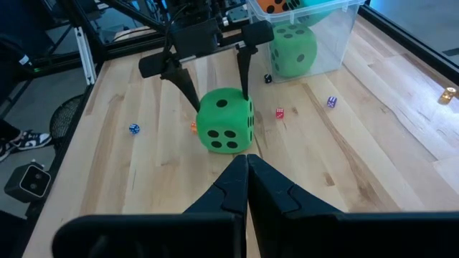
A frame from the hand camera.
**Question:** Compute the depth of the small blue die at (134, 128) in camera coordinates.
1. 270 mm
2. 455 mm
**Answer:** 2

**Question:** Compute the depth of the green die at (225, 119) in camera coordinates.
1. 330 mm
2. 178 mm
**Answer:** 1

**Question:** left/right distance from the fingertips to the small blue die at (134, 128)
1. 194 mm to the right
2. 194 mm to the left
**Answer:** 2

**Question:** how much to nudge the hand left or right for the green die at (225, 119)
(in millimeters)
**Answer:** 15 mm to the left

